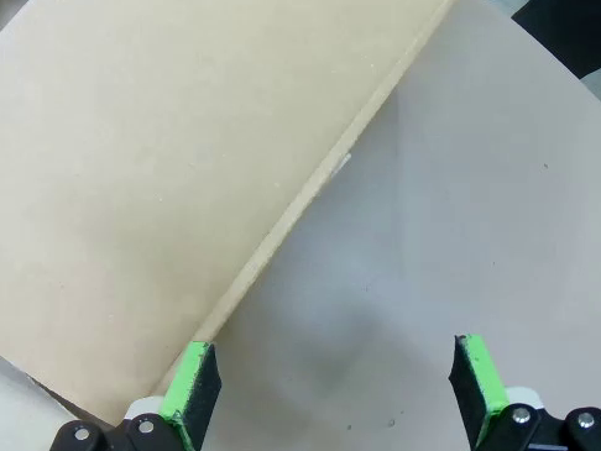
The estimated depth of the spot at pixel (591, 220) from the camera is 11 inches.
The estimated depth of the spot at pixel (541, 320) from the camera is 11 inches.
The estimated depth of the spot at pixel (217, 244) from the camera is 6 inches.
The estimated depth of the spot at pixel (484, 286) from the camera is 11 inches.
